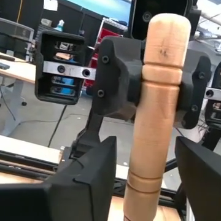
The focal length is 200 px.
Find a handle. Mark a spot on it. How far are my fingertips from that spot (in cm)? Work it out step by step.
Where the fingertips would meet: at (147, 147), depth ≈ 11.0 cm
Handle: at (155, 92), depth ≈ 8.3 cm
Forward = object depth - fingertip depth = 8.3 - 11.0 = -2.7 cm
Right of the fingertips ≈ 0.1 cm
Down from the fingertips ≈ -2.7 cm
Straight-line distance = √(forward² + right² + down²) = √((-2.7)² + 0.1² + (-2.7)²) = 3.8 cm
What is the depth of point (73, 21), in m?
4.582
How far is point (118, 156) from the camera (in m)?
2.702
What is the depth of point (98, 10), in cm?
464.3
